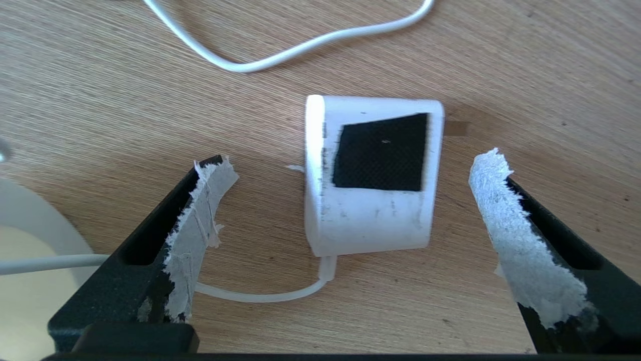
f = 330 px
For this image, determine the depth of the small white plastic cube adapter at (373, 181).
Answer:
0.119m from the camera.
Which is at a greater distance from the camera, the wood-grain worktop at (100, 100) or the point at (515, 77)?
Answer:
My answer is the point at (515, 77).
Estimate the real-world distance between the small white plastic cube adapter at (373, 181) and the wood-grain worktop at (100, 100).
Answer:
~0.108m
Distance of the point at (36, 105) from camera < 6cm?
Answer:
No
